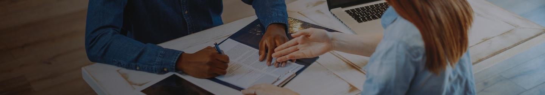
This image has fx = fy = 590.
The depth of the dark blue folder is 1.60 meters.
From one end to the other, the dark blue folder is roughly 0.37 meters.
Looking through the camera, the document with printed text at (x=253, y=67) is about 1.44 meters away.
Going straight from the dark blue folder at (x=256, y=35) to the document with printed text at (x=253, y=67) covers 0.18 meters.
